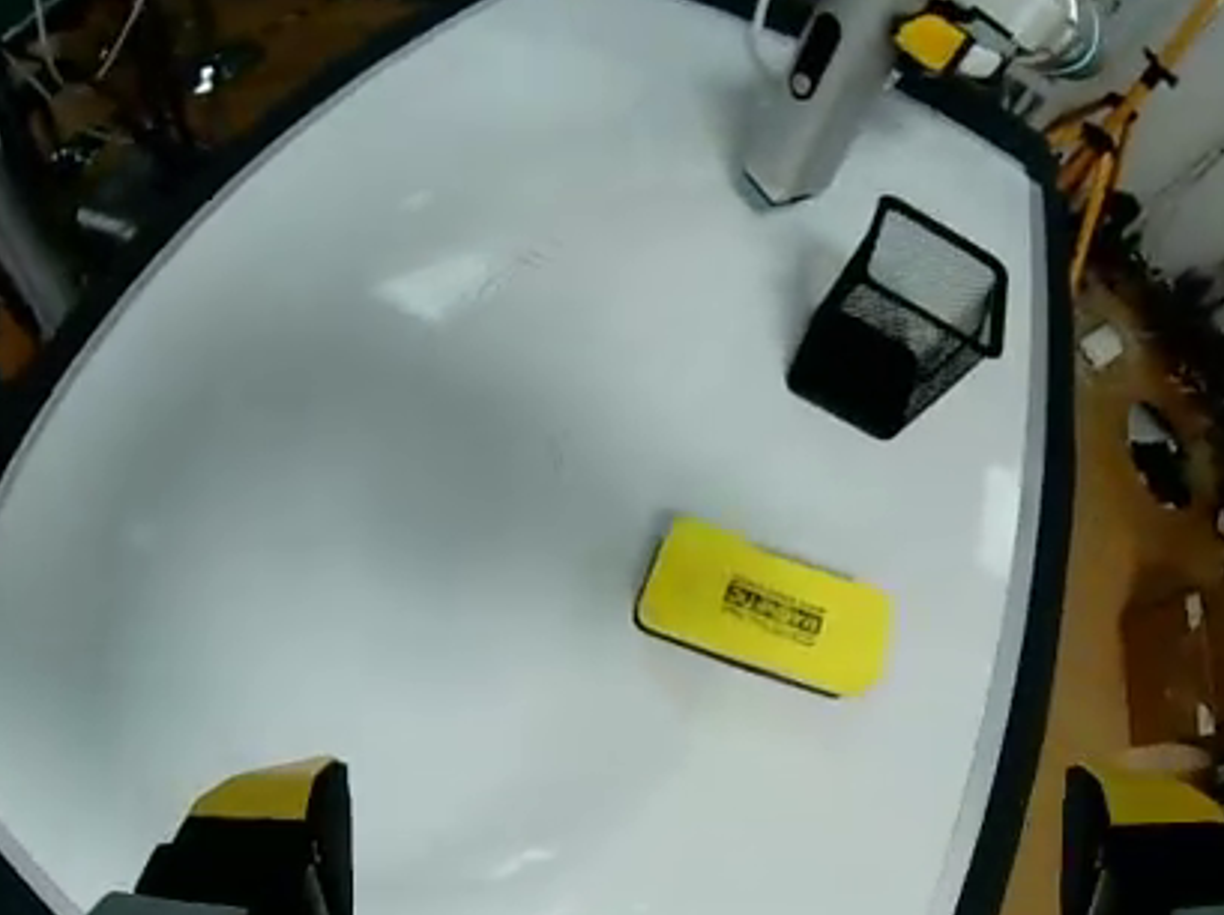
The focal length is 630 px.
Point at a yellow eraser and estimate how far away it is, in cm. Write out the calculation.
Position in the image: (800, 623)
Edges: (653, 568), (883, 654)
Span in the image = √((883 - 653)² + (654 - 568)²) = 246 px
Actual span ≈ 11.1 cm
Distance from the camera = focal length × actual span / span in the image = 630 × 11.1 / 246 = 28.4 cm
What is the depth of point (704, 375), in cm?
33.4
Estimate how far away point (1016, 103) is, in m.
1.495
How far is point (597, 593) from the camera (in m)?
0.276
